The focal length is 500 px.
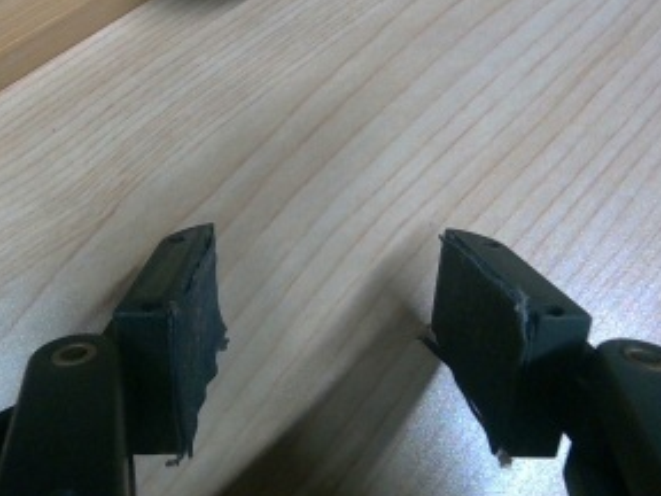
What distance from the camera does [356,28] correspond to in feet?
0.46

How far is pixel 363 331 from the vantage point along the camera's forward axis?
11.0 cm

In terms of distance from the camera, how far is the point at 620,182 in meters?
0.13

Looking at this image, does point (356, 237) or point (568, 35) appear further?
point (568, 35)

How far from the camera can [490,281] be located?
0.260ft

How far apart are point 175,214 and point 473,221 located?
0.07 metres

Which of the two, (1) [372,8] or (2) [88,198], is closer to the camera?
(2) [88,198]

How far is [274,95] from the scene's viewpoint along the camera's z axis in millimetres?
129

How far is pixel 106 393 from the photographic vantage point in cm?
5.8

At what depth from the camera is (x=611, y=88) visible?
0.14m

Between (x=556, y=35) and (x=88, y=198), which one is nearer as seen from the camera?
(x=88, y=198)

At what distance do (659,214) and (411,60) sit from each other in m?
0.07

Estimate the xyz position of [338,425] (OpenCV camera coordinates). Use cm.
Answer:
(0.1, 3.6, 10.2)

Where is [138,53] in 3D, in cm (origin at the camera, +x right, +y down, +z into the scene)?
(-5.1, -5.2, 12.8)

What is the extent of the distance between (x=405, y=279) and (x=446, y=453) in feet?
0.12

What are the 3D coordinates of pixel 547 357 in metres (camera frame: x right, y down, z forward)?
(0.030, 0.015, 0.073)

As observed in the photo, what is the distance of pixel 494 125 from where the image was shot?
0.13m

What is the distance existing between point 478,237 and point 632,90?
0.09 m

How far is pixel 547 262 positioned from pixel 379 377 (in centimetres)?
4.9

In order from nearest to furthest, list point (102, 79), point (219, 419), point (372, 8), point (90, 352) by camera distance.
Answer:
point (90, 352)
point (219, 419)
point (102, 79)
point (372, 8)

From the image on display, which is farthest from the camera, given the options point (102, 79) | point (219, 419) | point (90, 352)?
point (102, 79)

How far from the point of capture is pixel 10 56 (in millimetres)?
113
